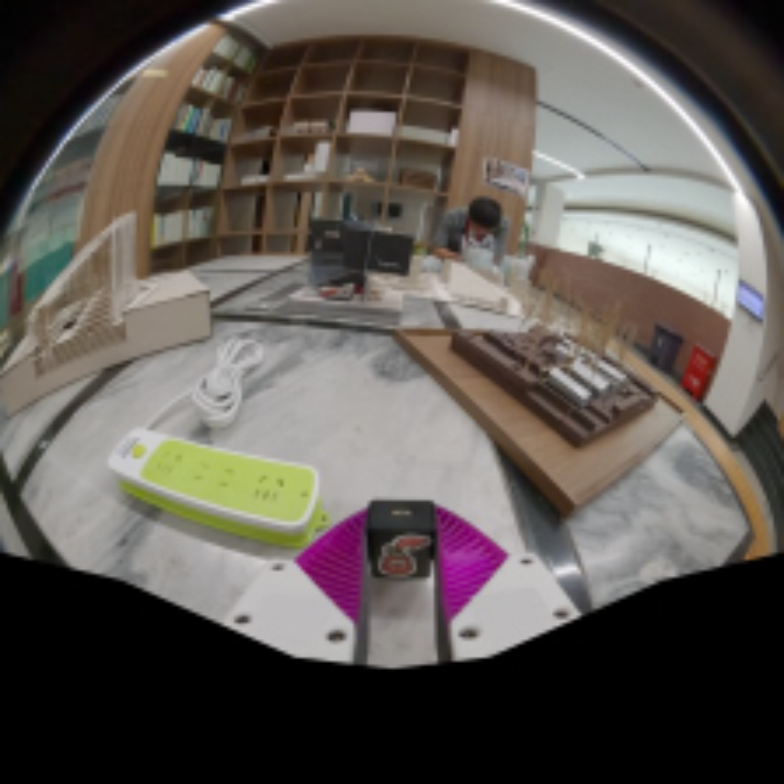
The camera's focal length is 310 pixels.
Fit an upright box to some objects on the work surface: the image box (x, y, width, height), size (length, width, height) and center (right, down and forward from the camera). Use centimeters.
- green white power strip: [108, 427, 221, 119]; [21.5, 5.8, 3.1]; [-15.5, 7.5, 19.7] cm

